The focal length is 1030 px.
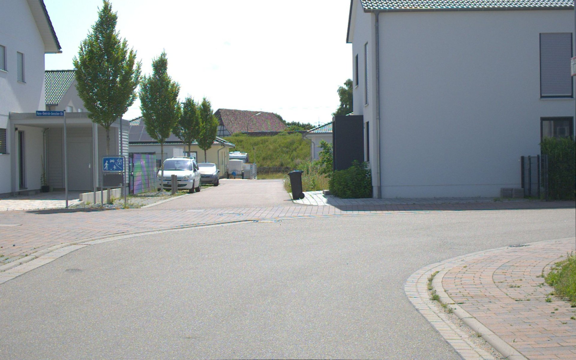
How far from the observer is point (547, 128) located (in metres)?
32.8

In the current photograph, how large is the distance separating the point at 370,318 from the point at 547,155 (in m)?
23.9

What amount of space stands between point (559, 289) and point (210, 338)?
489cm

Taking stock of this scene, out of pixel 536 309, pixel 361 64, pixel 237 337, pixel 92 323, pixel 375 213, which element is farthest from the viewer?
pixel 361 64

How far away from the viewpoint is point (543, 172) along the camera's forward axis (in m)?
32.9

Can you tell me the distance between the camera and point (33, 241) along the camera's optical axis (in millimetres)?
18282

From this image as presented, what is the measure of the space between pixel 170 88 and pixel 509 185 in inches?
759

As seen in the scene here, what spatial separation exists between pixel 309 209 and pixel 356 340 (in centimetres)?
1933

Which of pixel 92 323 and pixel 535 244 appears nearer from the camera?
pixel 92 323

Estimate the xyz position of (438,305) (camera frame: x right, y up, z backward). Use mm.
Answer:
(1666, -1403, -11222)

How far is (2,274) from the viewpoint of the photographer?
43.9ft

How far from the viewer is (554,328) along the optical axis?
9.33 meters

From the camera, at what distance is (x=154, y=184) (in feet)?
163

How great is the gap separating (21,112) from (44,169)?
389 cm

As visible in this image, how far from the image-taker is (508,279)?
13389 mm

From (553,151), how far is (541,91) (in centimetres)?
316

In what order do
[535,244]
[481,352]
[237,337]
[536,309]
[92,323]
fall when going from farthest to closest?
1. [535,244]
2. [536,309]
3. [92,323]
4. [237,337]
5. [481,352]

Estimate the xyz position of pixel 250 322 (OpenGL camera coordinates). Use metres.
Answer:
(-0.34, -1.39, -9.85)

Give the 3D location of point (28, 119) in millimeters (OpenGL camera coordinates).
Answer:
(-9302, 2043, -37057)

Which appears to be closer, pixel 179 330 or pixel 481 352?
pixel 481 352

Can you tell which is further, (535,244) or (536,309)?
(535,244)

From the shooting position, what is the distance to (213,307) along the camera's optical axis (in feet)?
35.1

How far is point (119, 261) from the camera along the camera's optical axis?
15.4 meters
